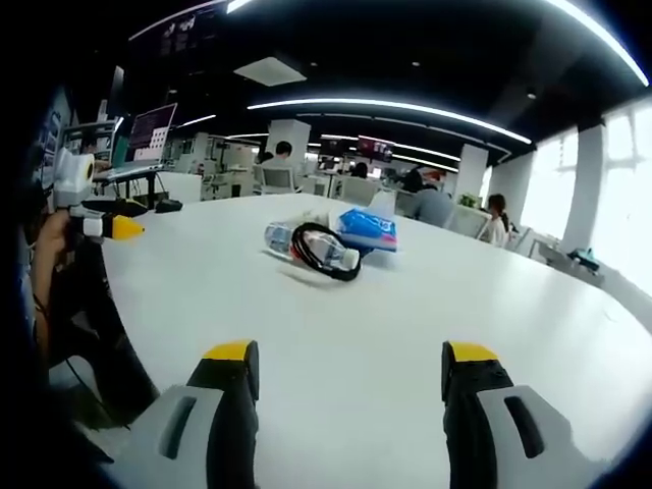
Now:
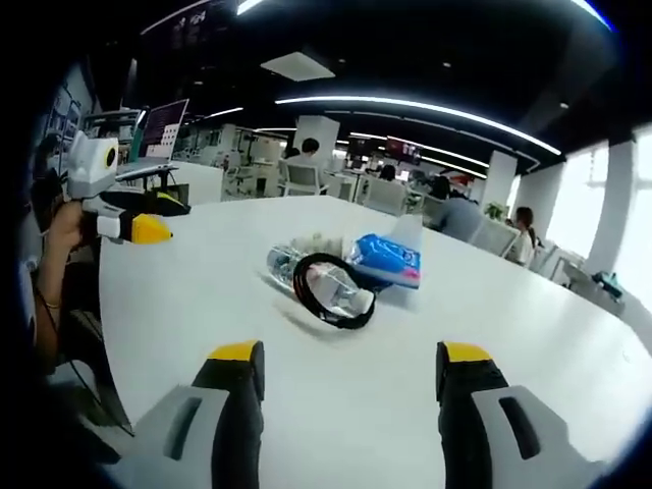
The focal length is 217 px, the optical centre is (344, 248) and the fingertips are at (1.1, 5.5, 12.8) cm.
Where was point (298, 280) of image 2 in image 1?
[296, 243]
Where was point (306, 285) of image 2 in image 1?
[304, 244]
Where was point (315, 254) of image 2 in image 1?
[307, 223]
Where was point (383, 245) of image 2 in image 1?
[363, 216]
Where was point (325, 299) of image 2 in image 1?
[320, 255]
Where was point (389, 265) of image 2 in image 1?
[369, 232]
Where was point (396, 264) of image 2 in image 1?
[375, 231]
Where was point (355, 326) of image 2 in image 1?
[346, 278]
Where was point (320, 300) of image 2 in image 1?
[316, 255]
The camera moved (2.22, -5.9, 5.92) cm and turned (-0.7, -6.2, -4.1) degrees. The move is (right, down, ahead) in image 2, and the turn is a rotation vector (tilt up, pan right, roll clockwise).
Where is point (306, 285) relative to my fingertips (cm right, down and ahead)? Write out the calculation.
Same point in image 1: (304, 244)
Lens distortion: small
With the camera's turn undone = (304, 244) rotated by (0.7, 6.2, 4.1) degrees = (328, 239)
Disparity in y = 239 - 285 = -46 px
Pixels from centre = 239 - 248 = -9 px
Depth = (focal length * move down - pixels from centre * move ahead) / disparity = (217 * (-5.9) - (-9) * 5.92) / (-46) = (-1280.3 - (-53.28)) / (-46) = -1227.02 / (-46) = 26.7 cm
Right of the camera: about -4.8 cm
Down from the camera: about 4.7 cm
Offset = (right, down, depth) - fingertips = (-4.8, 4.7, 26.7) - (1.1, 5.5, 12.8) = (-5.9, -0.8, 13.9) cm
Between the fingers? no
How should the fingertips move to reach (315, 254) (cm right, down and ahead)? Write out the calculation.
Same point in image 1: (307, 223)
Lens distortion: small
With the camera's turn undone = (307, 223) rotated by (0.7, 6.2, 4.1) degrees = (333, 219)
Disparity in y = 219 - 254 = -35 px
Pixels from centre = 219 - 248 = -29 px
Depth = (focal length * move down - pixels from centre * move ahead) / disparity = (217 * (-5.9) - (-29) * 5.92) / (-35) = (-1280.3 - (-171.68)) / (-35) = -1108.62 / (-35) = 31.7 cm
Right of the camera = (x - centre x) * depth / focal length = (315 - 344) * 31.7 / 217 = -4.2 cm
Down from the camera = (y - centre y) * depth / focal length = (254 - 248) * 31.7 / 217 = 0.9 cm
Offset = (right, down, depth) - fingertips = (-4.2, 0.9, 31.7) - (1.1, 5.5, 12.8) = (-5.3, -4.6, 18.9) cm
Between the fingers? no
